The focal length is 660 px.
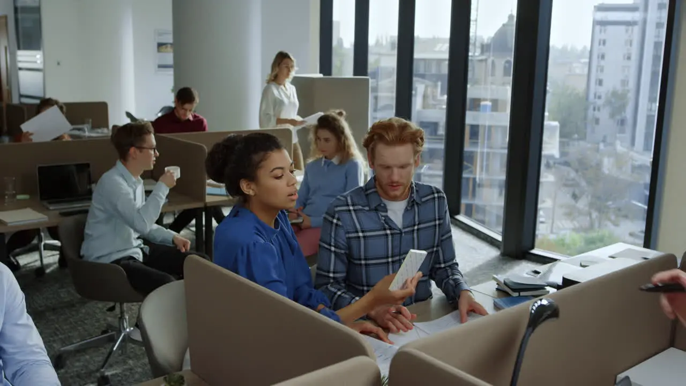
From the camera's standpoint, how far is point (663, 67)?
4.01 m

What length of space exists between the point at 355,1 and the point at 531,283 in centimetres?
562

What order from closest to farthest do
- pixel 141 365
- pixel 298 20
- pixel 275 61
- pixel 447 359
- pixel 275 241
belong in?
pixel 447 359, pixel 275 241, pixel 141 365, pixel 275 61, pixel 298 20

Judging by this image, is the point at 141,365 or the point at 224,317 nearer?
the point at 224,317

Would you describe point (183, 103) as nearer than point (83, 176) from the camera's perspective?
No

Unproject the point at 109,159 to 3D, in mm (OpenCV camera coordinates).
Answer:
(-1632, -234, 4598)

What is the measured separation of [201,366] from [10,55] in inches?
421

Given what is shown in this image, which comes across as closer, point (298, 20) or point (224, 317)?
point (224, 317)

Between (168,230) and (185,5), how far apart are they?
11.4 ft

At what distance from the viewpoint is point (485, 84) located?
18.9ft

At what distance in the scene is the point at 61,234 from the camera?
3.23 meters

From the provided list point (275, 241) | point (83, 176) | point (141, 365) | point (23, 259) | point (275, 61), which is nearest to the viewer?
point (275, 241)

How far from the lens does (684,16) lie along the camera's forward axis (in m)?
3.70

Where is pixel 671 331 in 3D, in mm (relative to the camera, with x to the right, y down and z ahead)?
(953, 402, 1908)

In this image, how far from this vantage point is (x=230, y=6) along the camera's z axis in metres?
6.46

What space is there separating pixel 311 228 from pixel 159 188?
35.2 inches

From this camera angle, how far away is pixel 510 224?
203 inches

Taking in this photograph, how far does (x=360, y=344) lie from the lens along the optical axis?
3.98ft

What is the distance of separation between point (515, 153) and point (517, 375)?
3.85 meters

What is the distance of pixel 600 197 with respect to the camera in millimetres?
4660

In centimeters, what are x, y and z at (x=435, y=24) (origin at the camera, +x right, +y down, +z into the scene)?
(90, -163, 635)

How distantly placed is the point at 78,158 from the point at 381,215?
2894mm

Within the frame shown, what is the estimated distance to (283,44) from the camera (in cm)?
818
